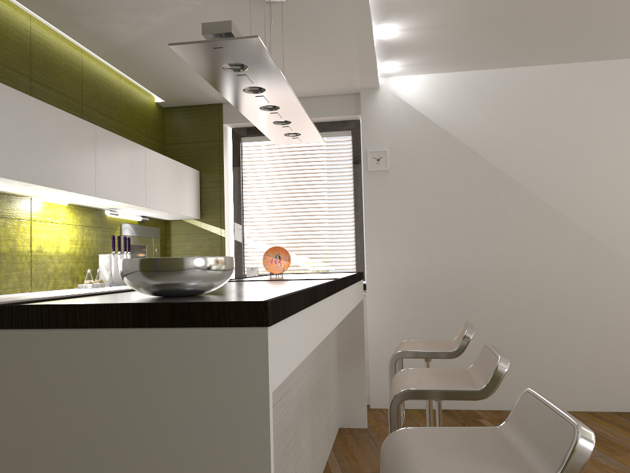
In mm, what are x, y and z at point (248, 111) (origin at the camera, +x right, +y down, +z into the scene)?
(-339, -633, 2773)

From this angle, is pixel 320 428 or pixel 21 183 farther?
pixel 320 428

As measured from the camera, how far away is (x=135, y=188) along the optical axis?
12.1 feet

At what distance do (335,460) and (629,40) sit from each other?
11.7ft

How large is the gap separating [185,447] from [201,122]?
414cm

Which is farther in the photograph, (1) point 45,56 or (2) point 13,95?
(1) point 45,56

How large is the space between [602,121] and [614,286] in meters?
1.30

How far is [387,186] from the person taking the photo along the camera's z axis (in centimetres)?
455

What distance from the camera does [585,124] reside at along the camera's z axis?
4.34 meters

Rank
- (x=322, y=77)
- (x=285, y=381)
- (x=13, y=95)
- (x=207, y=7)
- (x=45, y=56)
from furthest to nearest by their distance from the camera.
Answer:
(x=322, y=77) → (x=45, y=56) → (x=207, y=7) → (x=13, y=95) → (x=285, y=381)

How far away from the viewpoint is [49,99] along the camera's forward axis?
11.0 feet

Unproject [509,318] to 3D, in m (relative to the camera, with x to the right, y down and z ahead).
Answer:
(1.56, 0.66, 4.36)

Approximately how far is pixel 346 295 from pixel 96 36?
2283 millimetres

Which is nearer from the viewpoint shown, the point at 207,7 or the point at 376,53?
the point at 207,7

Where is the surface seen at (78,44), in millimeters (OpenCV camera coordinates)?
(-1581, -1281, 3647)

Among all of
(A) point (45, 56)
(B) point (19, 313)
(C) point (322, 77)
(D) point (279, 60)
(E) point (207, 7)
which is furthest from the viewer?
(C) point (322, 77)

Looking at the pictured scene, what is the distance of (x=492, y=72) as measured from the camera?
4465 millimetres

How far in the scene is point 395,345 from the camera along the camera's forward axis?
4489 millimetres

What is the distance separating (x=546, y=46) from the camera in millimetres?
4015

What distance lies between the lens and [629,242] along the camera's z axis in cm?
425

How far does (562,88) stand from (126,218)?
3594 mm

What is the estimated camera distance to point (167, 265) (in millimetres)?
1364

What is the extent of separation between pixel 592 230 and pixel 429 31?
6.67 ft
